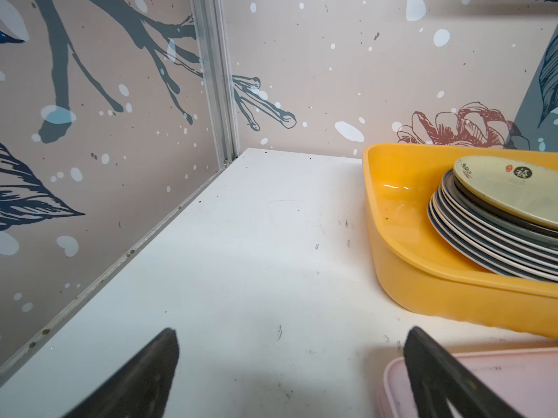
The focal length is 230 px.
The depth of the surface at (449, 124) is 42.0 centimetres.
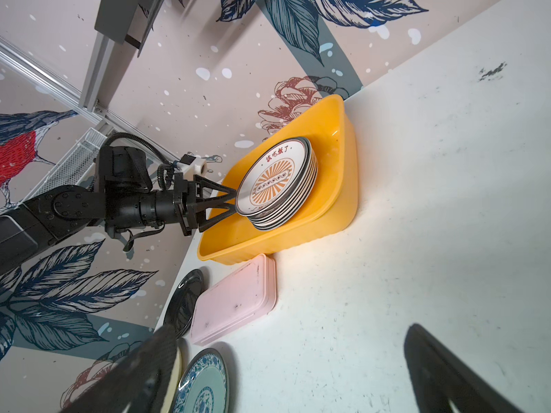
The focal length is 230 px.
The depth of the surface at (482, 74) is 28.2 centimetres.
